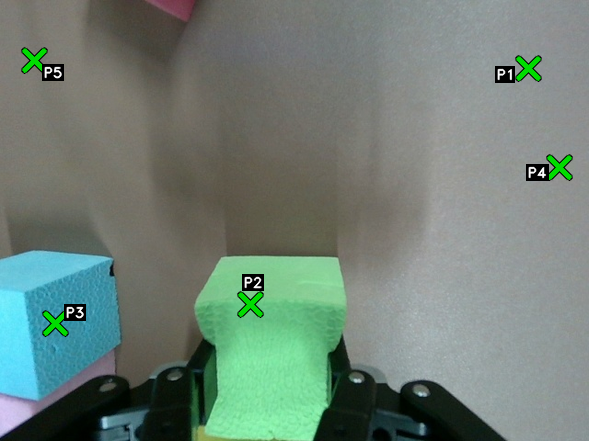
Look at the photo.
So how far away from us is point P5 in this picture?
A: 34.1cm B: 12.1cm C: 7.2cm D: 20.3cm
D

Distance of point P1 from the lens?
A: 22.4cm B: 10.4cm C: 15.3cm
C

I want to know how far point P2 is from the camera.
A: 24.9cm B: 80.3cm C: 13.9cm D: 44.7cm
C

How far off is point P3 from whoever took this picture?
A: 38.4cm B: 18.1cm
B

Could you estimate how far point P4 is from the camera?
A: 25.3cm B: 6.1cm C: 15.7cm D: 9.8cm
C

